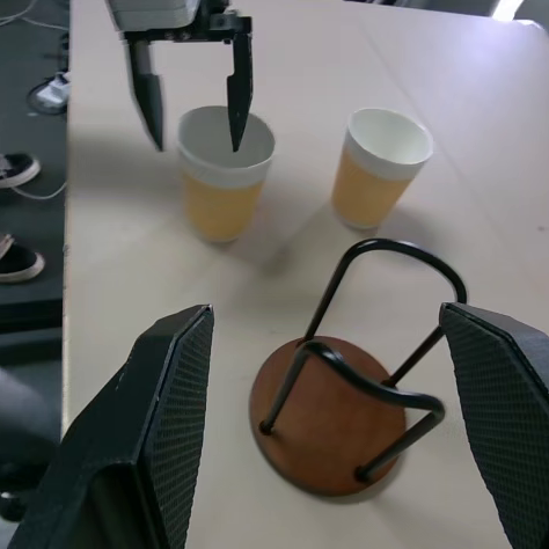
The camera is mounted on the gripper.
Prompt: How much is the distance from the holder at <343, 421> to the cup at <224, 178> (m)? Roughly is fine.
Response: 0.18

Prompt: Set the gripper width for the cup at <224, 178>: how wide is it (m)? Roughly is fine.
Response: 0.06

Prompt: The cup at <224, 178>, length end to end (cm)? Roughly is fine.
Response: 10

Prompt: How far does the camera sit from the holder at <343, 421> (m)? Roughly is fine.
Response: 0.30

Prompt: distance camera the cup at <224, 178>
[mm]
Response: 315

